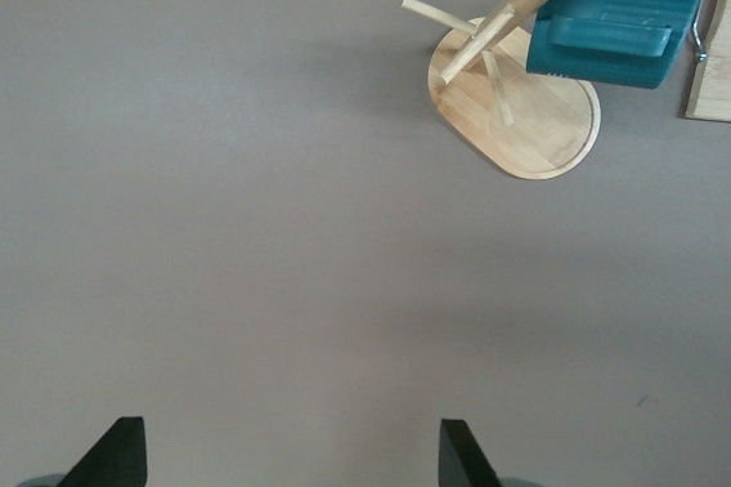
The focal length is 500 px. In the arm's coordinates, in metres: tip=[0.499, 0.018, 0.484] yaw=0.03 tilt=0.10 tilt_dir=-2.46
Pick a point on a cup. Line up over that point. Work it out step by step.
Cup: at (613, 23)
Where the gripper would land: (347, 251)
Error right in the image ≈ 0.192 m
Error up in the image ≈ 0.191 m
Image right, in the arm's axes = (cos(yaw), sin(yaw)) = (cos(0.03), sin(0.03)) = (1.000, 0.030)
Image up, in the arm's axes = (-sin(yaw), cos(yaw)) = (-0.030, 1.000)
Move = error right · image right + error up · image up = 0.192 · (1.000, 0.030) + 0.191 · (-0.030, 1.000) = (0.186, 0.197) m
Target = tip + move = (0.499, 0.018) + (0.186, 0.197) = (0.685, 0.215) m
Distance to move = √(0.186² + 0.197²) = 0.271 m
Lined up to begin with (within 0.02 m)? 0.271 ≥ 0.02, so no
